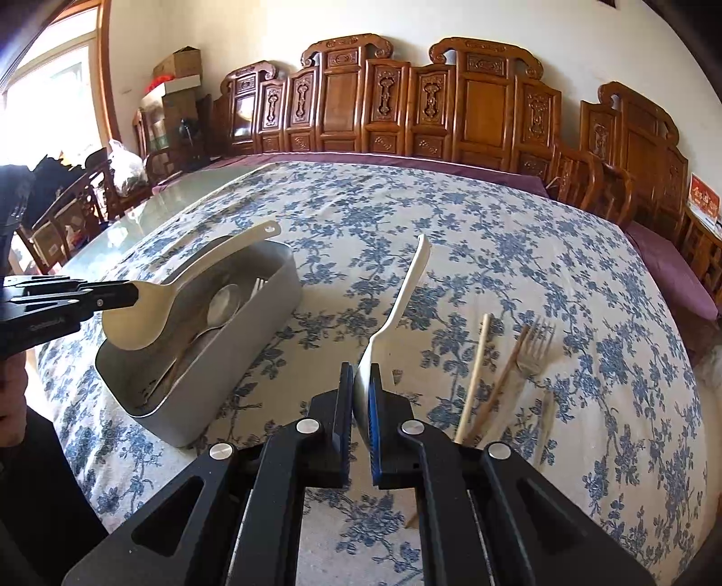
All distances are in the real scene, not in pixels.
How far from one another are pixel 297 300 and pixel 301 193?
330mm

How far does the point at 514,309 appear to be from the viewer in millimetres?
259

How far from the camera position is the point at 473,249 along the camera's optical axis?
0.342 metres

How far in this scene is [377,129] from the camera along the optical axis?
3.768 ft

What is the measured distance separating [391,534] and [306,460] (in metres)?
0.117

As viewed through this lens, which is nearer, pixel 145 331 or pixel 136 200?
pixel 145 331

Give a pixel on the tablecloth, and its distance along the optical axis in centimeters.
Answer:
(518,252), 33.6 centimeters

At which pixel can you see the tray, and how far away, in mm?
(252, 333), 217 mm

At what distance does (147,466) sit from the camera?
14.7 centimetres

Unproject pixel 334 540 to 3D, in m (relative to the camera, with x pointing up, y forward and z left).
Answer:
(-0.144, 0.124, 0.015)

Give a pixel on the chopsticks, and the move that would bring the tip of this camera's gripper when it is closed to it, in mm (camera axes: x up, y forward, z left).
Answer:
(474, 379), offset (-22, 71, -89)

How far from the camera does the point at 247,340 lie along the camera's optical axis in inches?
8.33

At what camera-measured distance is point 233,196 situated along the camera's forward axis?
0.547m

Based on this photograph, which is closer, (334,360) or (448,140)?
(334,360)

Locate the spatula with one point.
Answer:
(401, 297)

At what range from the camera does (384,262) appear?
327mm

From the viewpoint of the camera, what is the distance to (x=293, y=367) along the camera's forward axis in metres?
0.223

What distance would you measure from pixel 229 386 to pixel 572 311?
35.8 centimetres

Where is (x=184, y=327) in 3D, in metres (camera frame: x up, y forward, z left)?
(-0.025, 0.260, 0.190)

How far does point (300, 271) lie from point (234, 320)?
14.0 centimetres

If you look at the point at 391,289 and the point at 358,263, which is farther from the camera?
the point at 358,263
